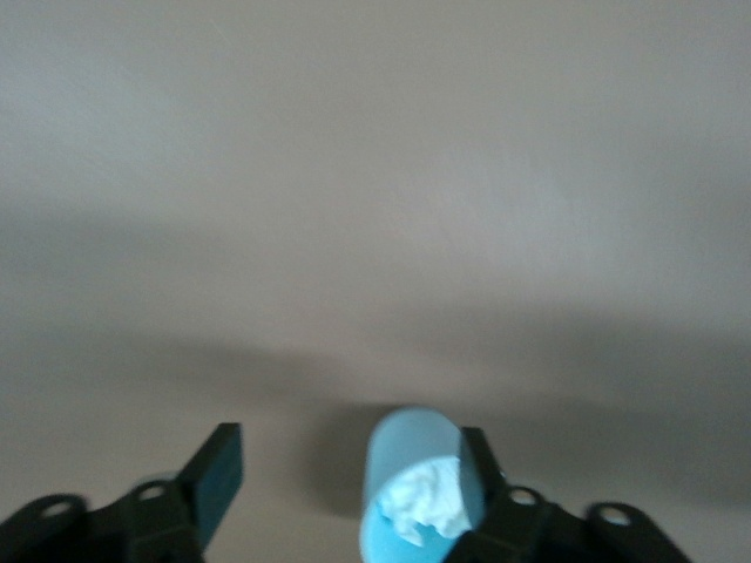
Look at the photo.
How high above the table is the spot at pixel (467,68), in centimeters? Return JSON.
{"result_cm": 0.0}
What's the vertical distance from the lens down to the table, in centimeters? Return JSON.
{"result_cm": 26.1}
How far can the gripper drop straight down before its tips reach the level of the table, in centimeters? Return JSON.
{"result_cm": 10.7}
